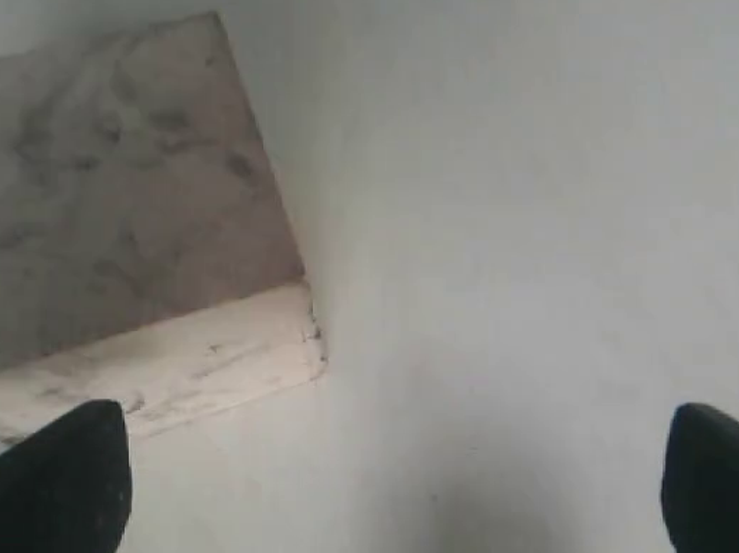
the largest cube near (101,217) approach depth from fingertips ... 1.5 inches
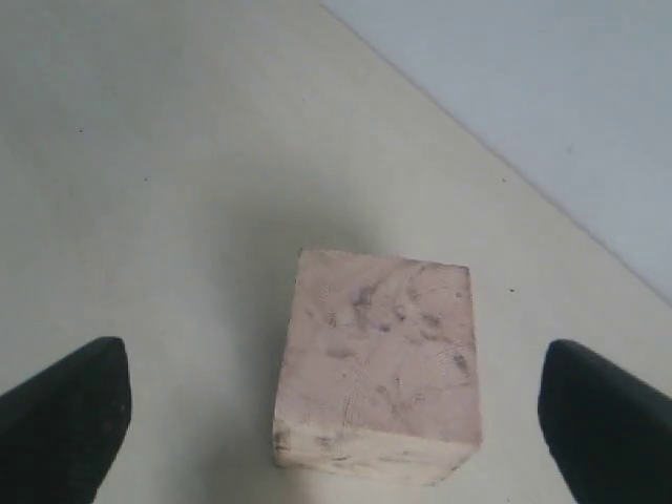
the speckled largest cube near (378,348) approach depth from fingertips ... 3.0 inches
